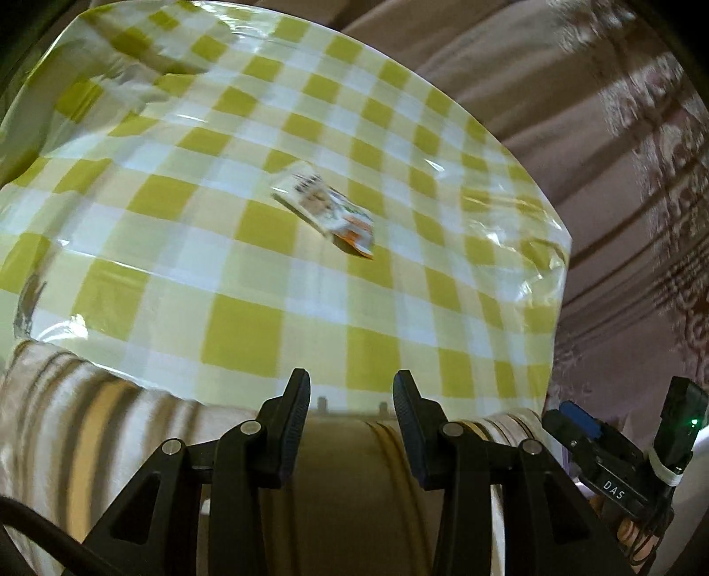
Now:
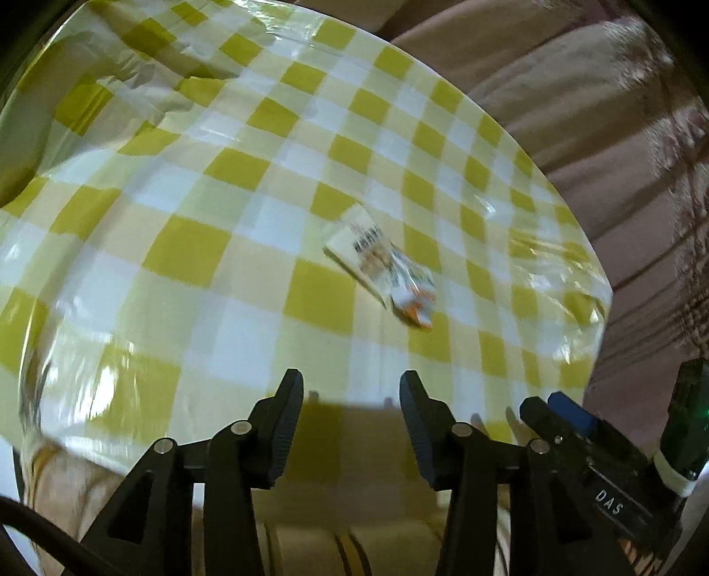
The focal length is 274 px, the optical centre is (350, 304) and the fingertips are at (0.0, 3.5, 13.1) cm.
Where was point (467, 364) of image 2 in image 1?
[412, 292]
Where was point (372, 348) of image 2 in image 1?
[310, 267]
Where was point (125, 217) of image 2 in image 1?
[114, 178]
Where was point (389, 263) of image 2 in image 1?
[329, 204]
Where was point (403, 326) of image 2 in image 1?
[343, 253]
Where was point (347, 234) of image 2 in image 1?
[291, 180]
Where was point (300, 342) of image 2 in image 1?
[247, 259]
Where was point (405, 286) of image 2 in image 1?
[341, 217]
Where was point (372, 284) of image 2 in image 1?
[312, 217]
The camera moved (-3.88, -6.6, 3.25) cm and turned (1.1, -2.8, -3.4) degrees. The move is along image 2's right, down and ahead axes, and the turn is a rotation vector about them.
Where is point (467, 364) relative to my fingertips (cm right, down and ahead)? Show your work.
Match in image 1: (412, 292)
Lens distortion: too large to triangulate
Depth ≈ 26.6 cm
Right of the camera ≈ 12.4 cm
Down from the camera ≈ 6.3 cm
Offset = (right, down, depth) - fingertips = (12.4, 6.3, 26.6) - (0.0, 3.5, 13.1) = (12.4, 2.8, 13.5) cm
Between the fingers? no
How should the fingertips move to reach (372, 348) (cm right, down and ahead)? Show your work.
Match in image 1: (310, 267)
Lens distortion: small
Without the rotation = (310, 267) rotated by (-1.1, 2.8, 3.4) degrees = (326, 271)
Shift in y = 271 - 348 = -77 px
Pixels from centre = 271 - 304 = -33 px
Depth = (focal length · move down - pixels from centre · move ahead) / shift = (274 · (-6.6) - (-33) · 3.25) / (-77) = (-1808.4 - (-107.25)) / (-77) = -1701.15 / (-77) = 22.1 cm
Right of the camera = (x - centre x) · depth / focal length = (372 - 350) · 22.1 / 274 = 1.8 cm
Down from the camera = (y - centre y) · depth / focal length = (348 - 304) · 22.1 / 274 = 3.5 cm
Offset = (right, down, depth) - fingertips = (1.8, 3.5, 22.1) - (0.0, 3.5, 13.1) = (1.8, 0.0, 9.0) cm
Between the fingers? no
